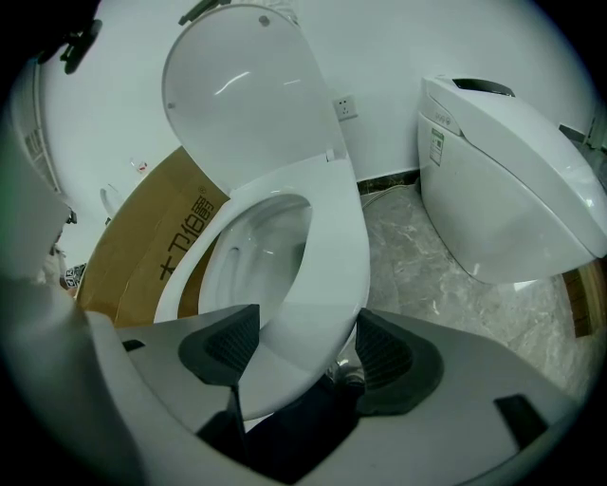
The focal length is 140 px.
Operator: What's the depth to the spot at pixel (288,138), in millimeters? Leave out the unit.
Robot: 263
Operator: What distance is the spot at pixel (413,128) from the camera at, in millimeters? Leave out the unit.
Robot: 422
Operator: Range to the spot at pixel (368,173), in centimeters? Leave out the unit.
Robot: 64.6
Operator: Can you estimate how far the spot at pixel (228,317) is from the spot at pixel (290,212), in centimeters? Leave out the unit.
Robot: 34.9
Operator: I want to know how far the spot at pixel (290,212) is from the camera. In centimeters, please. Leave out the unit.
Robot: 39.4
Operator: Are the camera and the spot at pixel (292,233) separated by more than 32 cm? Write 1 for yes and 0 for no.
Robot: 1
